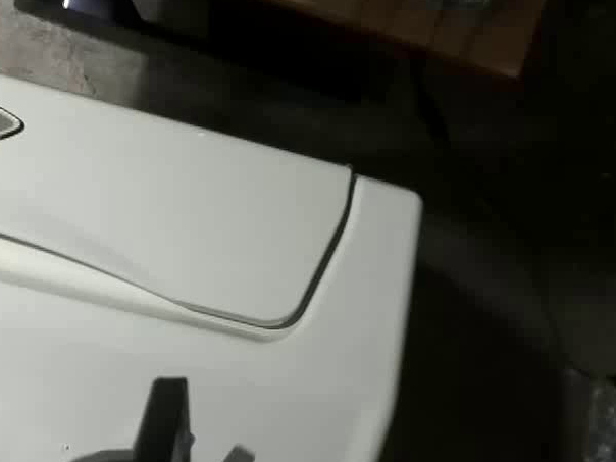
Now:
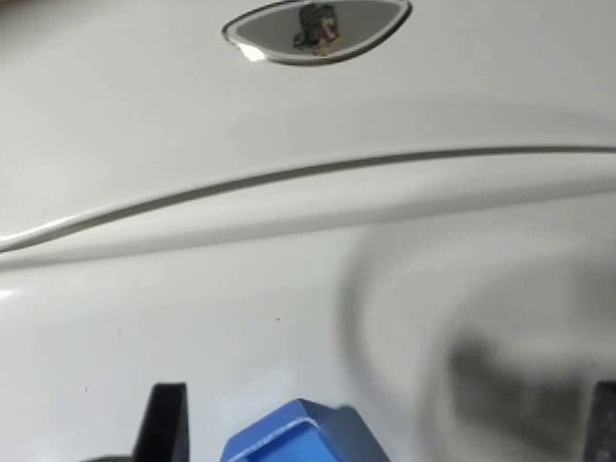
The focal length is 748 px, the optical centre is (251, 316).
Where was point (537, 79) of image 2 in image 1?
[87, 210]
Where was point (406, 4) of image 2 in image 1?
[19, 123]
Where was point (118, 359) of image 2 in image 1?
out of view
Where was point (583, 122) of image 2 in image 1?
[104, 251]
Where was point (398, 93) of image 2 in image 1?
out of view
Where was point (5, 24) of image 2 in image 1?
out of view
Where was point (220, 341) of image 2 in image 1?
out of view
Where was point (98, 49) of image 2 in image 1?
out of view
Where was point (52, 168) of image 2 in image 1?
out of view
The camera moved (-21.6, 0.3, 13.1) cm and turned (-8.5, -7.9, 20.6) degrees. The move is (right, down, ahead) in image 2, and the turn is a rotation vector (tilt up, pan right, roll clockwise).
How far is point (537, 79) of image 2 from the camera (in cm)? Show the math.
In image 1: (87, 210)
Lens distortion: small
Without the rotation = (87, 210) rotated by (8.5, 7.9, -20.6) degrees = (141, 147)
Shift in x = 141 - 537 = -396 px
Pixels from centre = 141 - 251 = -110 px
Depth = (focal length * move right - pixels from centre * move ahead) / shift = (748 * (-21.6) - (-110) * 13.1) / (-396) = (-16156.8 - (-1441)) / (-396) = -14715.8 / (-396) = 37.2 cm
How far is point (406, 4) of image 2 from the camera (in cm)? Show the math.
In image 1: (19, 123)
Lens distortion: small
Without the rotation = (19, 123) rotated by (8.5, 7.9, -20.6) degrees = (47, 90)
Shift in x = 47 - 406 = -359 px
Pixels from centre = 47 - 251 = -204 px
Depth = (focal length * move right - pixels from centre * move ahead) / shift = (748 * (-21.6) - (-204) * 13.1) / (-359) = (-16156.8 - (-2672.4)) / (-359) = -13484.4 / (-359) = 37.6 cm
